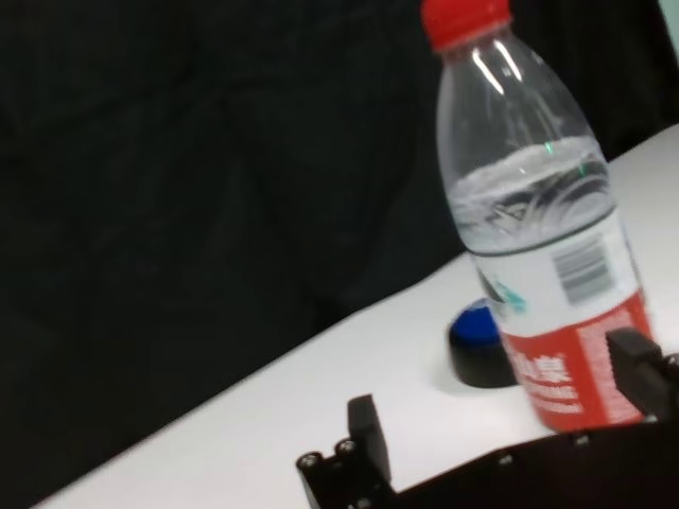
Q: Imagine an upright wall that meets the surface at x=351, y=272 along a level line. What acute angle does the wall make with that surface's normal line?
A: 89°
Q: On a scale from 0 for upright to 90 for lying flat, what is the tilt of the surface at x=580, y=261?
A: 0°
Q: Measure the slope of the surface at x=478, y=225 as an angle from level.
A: 89°
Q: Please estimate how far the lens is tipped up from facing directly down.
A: 77°
